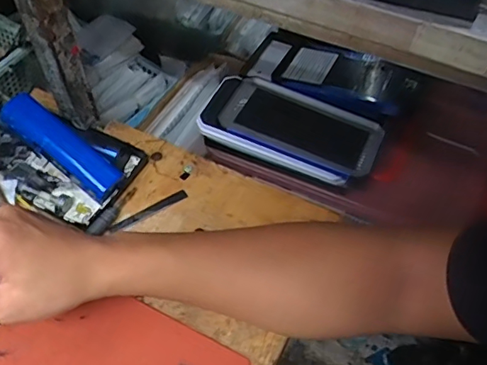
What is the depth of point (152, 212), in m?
0.502
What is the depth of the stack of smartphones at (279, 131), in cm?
56.6
